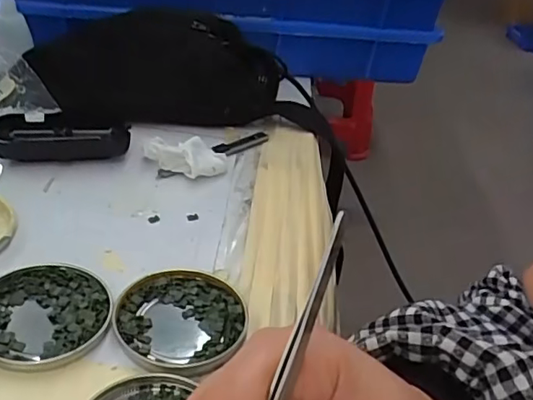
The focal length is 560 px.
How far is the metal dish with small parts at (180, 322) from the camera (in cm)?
34.4
